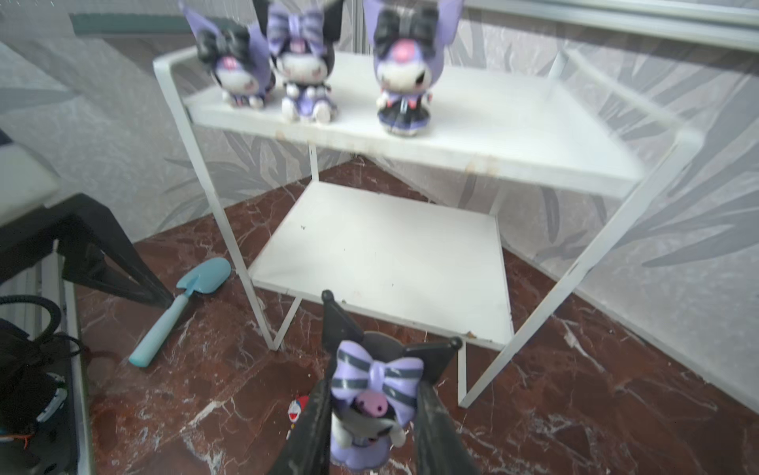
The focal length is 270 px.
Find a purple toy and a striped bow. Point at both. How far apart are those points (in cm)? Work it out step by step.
Purple toy: pixel (409, 40), depth ≈ 12.8 cm
Striped bow: pixel (288, 27), depth ≈ 13.8 cm
Gap in the image plane ≈ 6.2 cm
Depth gap = 13.8 − 12.8 = 1.0 cm
Straight-line distance = √(gap in the image plane² + depth gap²) = √(6.2² + 1.0²) = 6.3 cm
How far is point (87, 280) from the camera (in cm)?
19.9
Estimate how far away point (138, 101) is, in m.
0.495
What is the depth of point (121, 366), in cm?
38.5
